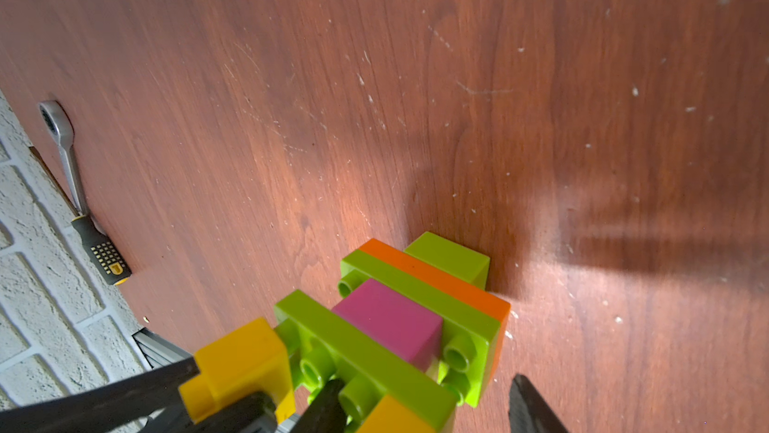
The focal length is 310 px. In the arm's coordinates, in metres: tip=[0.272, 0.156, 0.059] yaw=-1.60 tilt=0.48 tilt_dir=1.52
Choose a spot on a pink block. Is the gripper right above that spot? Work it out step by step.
Pink block: pixel (391, 320)
Where the gripper would land: (448, 367)
Gap right in the picture ≈ -0.017 m
Gap up in the picture ≈ 0.018 m
Picture right, in the arm's axes = (cos(yaw), sin(yaw)) = (cos(-1.60), sin(-1.60)) = (-0.029, -1.000)
Picture up, in the arm's axes = (-sin(yaw), cos(yaw)) = (1.000, -0.029)
Move = gap right × picture right + gap up × picture up = -0.017 × (-0.029, -1.000) + 0.018 × (1.000, -0.029) = (0.018, 0.016) m
New position = tip + move = (0.272, 0.156) + (0.018, 0.016) = (0.290, 0.172) m
Length of the move = √(0.018² + 0.016²) = 0.024 m
Lined up (within 0.02 m)? 0.024 ≥ 0.02, so no
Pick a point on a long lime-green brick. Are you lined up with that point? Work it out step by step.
Long lime-green brick: pixel (419, 291)
Where the gripper would land: (448, 367)
Gap right in the picture ≈ -0.015 m
Gap up in the picture ≈ 0.019 m
Picture right, in the arm's axes = (cos(yaw), sin(yaw)) = (cos(-1.60), sin(-1.60)) = (-0.029, -1.000)
Picture up, in the arm's axes = (-sin(yaw), cos(yaw)) = (1.000, -0.029)
Move = gap right × picture right + gap up × picture up = -0.015 × (-0.029, -1.000) + 0.019 × (1.000, -0.029) = (0.019, 0.014) m
New position = tip + move = (0.272, 0.156) + (0.019, 0.014) = (0.291, 0.170) m
Length of the move = √(0.019² + 0.014²) = 0.024 m
Lined up (within 0.02 m)? 0.024 ≥ 0.02, so no
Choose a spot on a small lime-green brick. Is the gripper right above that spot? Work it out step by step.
Small lime-green brick: pixel (449, 255)
Where the gripper would land: (448, 367)
Gap right in the picture ≈ -0.016 m
Gap up in the picture ≈ 0.018 m
Picture right, in the arm's axes = (cos(yaw), sin(yaw)) = (cos(-1.60), sin(-1.60)) = (-0.029, -1.000)
Picture up, in the arm's axes = (-sin(yaw), cos(yaw)) = (1.000, -0.029)
Move = gap right × picture right + gap up × picture up = -0.016 × (-0.029, -1.000) + 0.018 × (1.000, -0.029) = (0.018, 0.015) m
New position = tip + move = (0.272, 0.156) + (0.018, 0.015) = (0.290, 0.171) m
Length of the move = √(0.018² + 0.015²) = 0.023 m
Lined up (within 0.02 m)? 0.023 ≥ 0.02, so no
